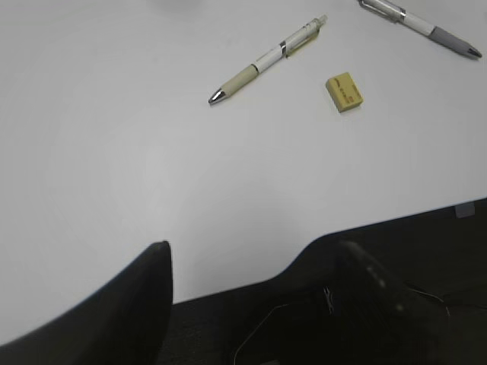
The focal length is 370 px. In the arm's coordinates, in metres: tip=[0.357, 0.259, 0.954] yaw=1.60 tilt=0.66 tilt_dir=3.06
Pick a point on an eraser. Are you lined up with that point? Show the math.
Eraser: at (344, 91)
Spot straight below the gripper: (226, 277)
Error right in the picture ≈ 0.103 m
Error up in the picture ≈ 0.163 m
Picture right, in the arm's axes = (cos(yaw), sin(yaw)) = (cos(1.60), sin(1.60)) = (-0.029, 1.000)
Picture up, in the arm's axes = (-sin(yaw), cos(yaw)) = (-1.000, -0.029)
Move = error right * picture right + error up * picture up = 0.103 * (-0.029, 1.000) + 0.163 * (-1.000, -0.029) = (-0.166, 0.098) m
New position = tip + move = (0.357, 0.259) + (-0.166, 0.098) = (0.191, 0.357) m
Length of the move = sqrt((-0.166)^2 + 0.098^2) = 0.193 m
Lined up (within 0.02 m)? 0.193 >= 0.02, so no
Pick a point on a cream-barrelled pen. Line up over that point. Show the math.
Cream-barrelled pen: at (310, 30)
Spot straight below the gripper: (226, 277)
Error right in the picture ≈ 0.075 m
Error up in the picture ≈ 0.228 m
Picture right, in the arm's axes = (cos(yaw), sin(yaw)) = (cos(1.60), sin(1.60)) = (-0.029, 1.000)
Picture up, in the arm's axes = (-sin(yaw), cos(yaw)) = (-1.000, -0.029)
Move = error right * picture right + error up * picture up = 0.075 * (-0.029, 1.000) + 0.228 * (-1.000, -0.029) = (-0.230, 0.068) m
New position = tip + move = (0.357, 0.259) + (-0.230, 0.068) = (0.127, 0.327) m
Length of the move = sqrt((-0.230)^2 + 0.068^2) = 0.240 m
Lined up to begin with (within 0.02 m)? 0.240 >= 0.02, so no
